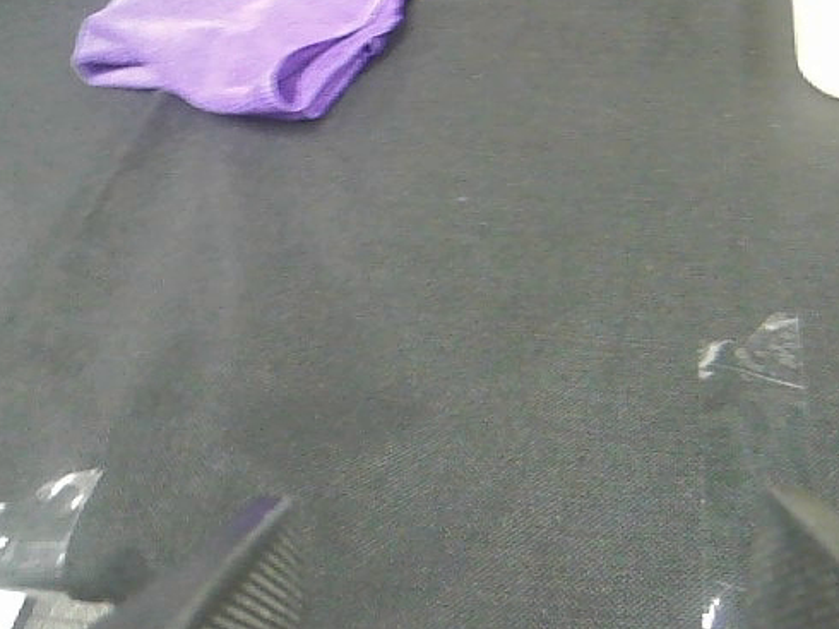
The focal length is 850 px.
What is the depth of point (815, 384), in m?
0.357
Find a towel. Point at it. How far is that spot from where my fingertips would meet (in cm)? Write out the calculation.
Where the fingertips would meet: pixel (522, 555), depth ≈ 12.0 cm
Towel: pixel (240, 31), depth ≈ 49.8 cm
Ahead = object depth − fingertip depth = 49.8 − 12.0 = 37.8 cm
Right of the fingertips ≈ -16.2 cm
Down from the fingertips ≈ -20.4 cm
Distance = √(ahead² + right² + down²) = √(37.8² + (-16.2)² + (-20.4)²) = 45.9 cm
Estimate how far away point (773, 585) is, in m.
0.111
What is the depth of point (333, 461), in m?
0.350
